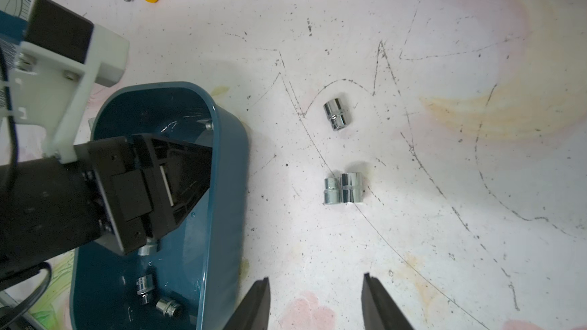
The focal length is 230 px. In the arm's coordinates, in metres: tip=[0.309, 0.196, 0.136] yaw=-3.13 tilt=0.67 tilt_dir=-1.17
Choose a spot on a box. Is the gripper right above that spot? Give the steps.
Box: pixel (223, 182)
Where the gripper would land: (352, 241)
Gap right in the picture ≈ -0.103 m
Gap up in the picture ≈ 0.049 m
Picture right, in the arm's axes = (cos(yaw), sin(yaw)) = (cos(-3.13), sin(-3.13)) = (-1.000, -0.012)
Picture up, in the arm's axes = (-sin(yaw), cos(yaw)) = (0.012, -1.000)
Move = gap right × picture right + gap up × picture up = -0.103 × (-1.000, -0.012) + 0.049 × (0.012, -1.000) = (0.104, -0.048) m
New position = tip + move = (0.309, 0.196) + (0.104, -0.048) = (0.413, 0.148) m
Distance to move = √(0.104² + (-0.048)²) = 0.115 m
Lined up (within 0.02 m)? 0.115 ≥ 0.02, so no
